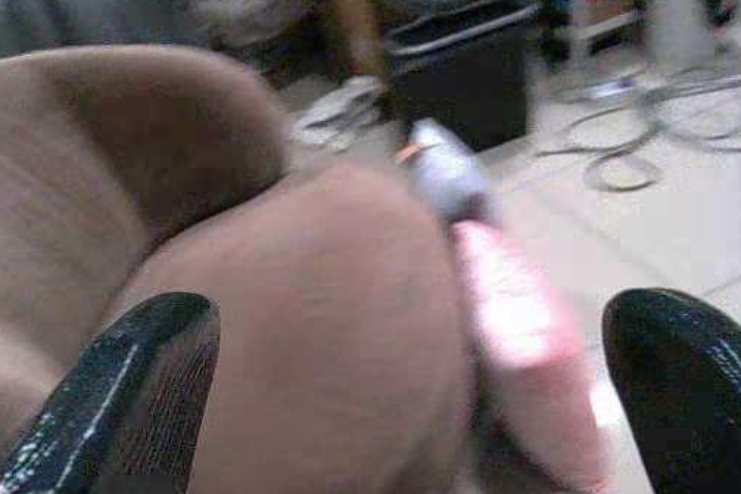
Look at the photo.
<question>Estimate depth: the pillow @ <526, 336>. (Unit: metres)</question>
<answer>0.683</answer>
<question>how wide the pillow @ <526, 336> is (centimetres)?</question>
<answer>12.4</answer>
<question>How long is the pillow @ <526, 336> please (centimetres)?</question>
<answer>38.3</answer>
